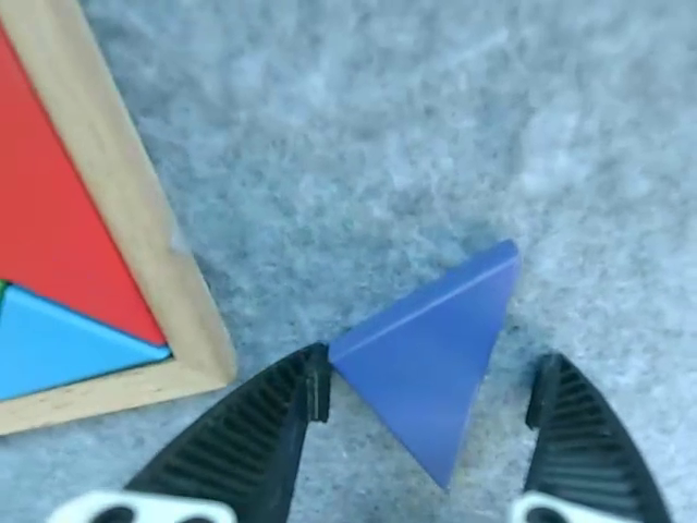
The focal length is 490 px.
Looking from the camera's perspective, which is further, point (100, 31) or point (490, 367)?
point (490, 367)

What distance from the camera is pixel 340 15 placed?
87mm

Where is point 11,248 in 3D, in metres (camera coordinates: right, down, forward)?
(-0.069, -0.003, 0.098)

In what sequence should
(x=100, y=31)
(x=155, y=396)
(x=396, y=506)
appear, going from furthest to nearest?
(x=396, y=506) > (x=155, y=396) > (x=100, y=31)

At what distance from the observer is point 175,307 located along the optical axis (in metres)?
0.105

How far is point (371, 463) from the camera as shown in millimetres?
134

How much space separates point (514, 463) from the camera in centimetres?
13.3

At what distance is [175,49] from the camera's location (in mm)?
91

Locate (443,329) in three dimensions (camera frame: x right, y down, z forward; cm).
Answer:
(1.8, 1.4, 10.4)

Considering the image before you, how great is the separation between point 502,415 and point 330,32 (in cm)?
9.8

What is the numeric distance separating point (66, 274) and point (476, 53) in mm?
91

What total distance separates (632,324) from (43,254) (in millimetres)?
128

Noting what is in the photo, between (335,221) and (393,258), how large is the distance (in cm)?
1.5

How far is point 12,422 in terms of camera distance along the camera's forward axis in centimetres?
12.0

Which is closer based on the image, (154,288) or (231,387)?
(154,288)

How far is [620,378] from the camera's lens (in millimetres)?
121

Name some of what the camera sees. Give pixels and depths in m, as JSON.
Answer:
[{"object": "dark blue triangle", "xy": [436, 360], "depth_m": 0.107}]

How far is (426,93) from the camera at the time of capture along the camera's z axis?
0.304 feet
